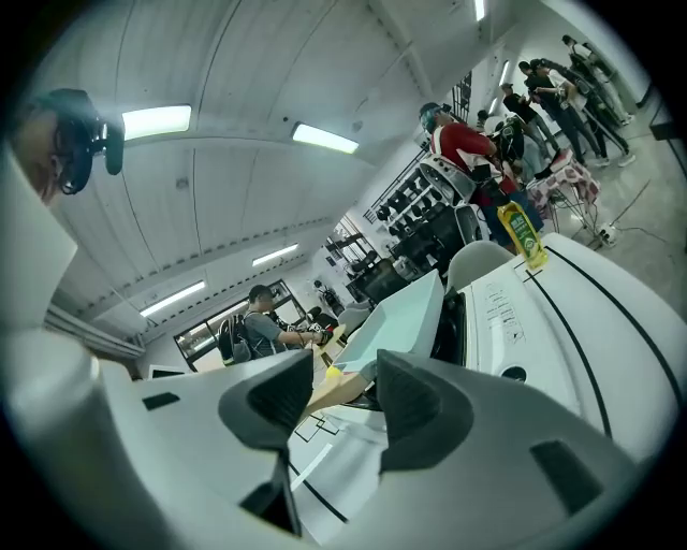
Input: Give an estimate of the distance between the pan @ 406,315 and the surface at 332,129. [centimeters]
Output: It comes to 268 cm.
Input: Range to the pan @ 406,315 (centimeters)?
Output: 30 cm, roughly.
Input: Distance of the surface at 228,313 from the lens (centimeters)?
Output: Roughly 353 cm.
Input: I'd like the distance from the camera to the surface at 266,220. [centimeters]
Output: It's roughly 273 cm from the lens.
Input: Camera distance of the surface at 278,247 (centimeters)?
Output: Approximately 355 cm.
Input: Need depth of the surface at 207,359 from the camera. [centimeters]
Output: Looks like 286 cm.
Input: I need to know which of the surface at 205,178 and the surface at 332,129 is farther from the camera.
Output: The more distant is the surface at 332,129.
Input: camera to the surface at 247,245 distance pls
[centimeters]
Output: Approximately 271 cm.
